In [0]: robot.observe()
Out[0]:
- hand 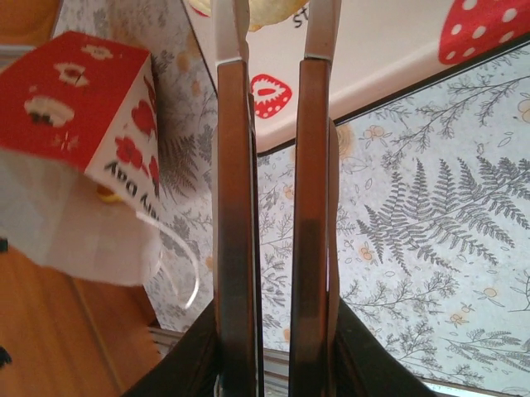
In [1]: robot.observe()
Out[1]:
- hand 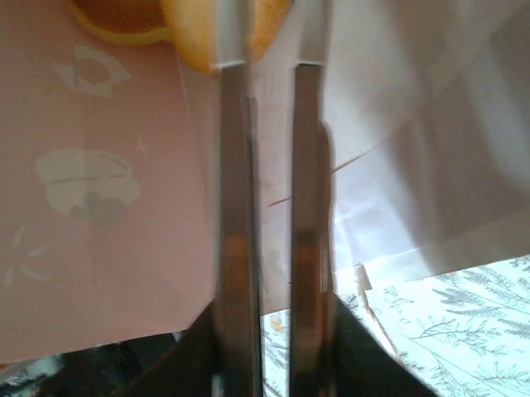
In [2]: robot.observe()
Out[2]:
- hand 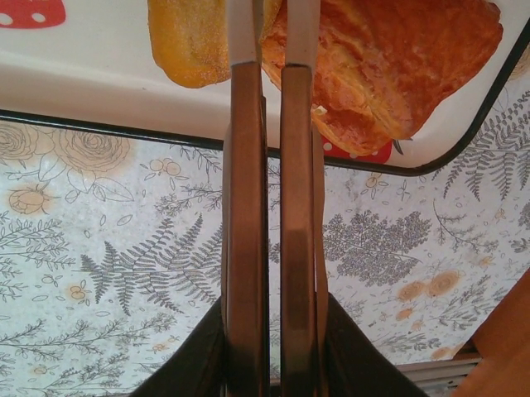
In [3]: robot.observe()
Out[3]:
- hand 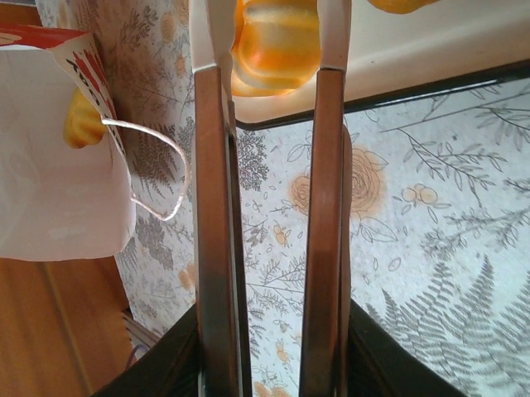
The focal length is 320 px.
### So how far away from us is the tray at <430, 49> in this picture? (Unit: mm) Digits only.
148

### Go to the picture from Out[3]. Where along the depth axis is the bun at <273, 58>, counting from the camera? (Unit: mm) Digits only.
170

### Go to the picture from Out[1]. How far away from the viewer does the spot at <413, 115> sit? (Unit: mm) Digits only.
163

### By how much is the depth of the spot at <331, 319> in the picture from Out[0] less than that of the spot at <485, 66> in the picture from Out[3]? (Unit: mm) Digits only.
57

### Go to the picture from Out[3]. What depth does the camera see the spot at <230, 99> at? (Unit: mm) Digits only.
91

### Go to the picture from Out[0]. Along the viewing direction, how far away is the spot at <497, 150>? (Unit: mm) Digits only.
225

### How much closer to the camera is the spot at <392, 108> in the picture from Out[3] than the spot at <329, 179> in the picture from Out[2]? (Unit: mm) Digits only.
68

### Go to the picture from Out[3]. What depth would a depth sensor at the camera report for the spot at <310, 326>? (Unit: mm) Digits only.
76

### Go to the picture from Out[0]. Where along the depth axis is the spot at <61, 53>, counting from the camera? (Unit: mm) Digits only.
380

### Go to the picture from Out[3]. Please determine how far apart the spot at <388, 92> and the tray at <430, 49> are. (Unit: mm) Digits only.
26

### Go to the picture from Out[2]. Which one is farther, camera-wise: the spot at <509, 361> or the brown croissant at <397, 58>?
spot at <509, 361>

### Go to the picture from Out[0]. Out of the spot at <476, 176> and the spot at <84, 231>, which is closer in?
spot at <476, 176>

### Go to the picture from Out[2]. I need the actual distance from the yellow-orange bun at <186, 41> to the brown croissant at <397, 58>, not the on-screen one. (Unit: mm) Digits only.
100

